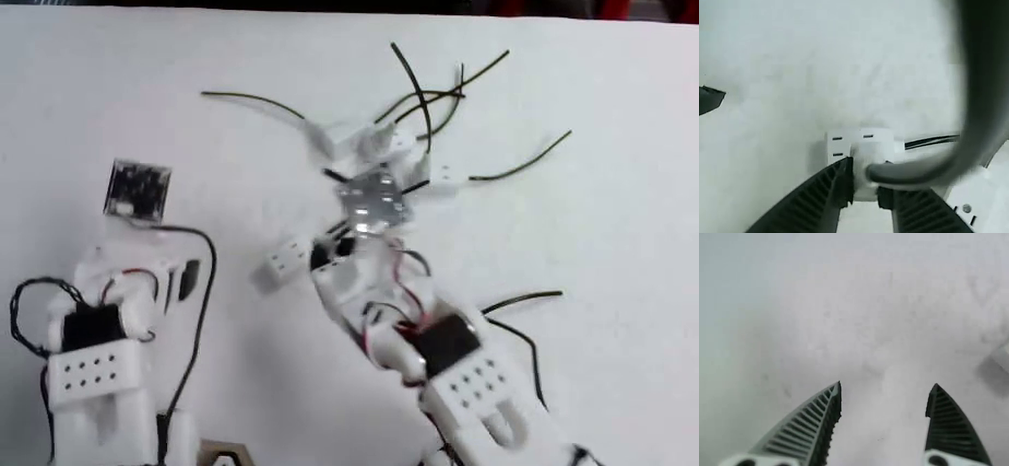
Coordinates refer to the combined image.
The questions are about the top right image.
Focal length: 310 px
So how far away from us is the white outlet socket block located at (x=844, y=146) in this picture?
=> Close to 23.4 cm.
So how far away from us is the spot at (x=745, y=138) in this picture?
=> Close to 24.7 cm.
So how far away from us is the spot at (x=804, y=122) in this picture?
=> Close to 24.7 cm.
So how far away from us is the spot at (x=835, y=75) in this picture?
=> Close to 26.3 cm.
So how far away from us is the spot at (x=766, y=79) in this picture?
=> Close to 26.8 cm.
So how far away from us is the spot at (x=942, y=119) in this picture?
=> Close to 23.4 cm.
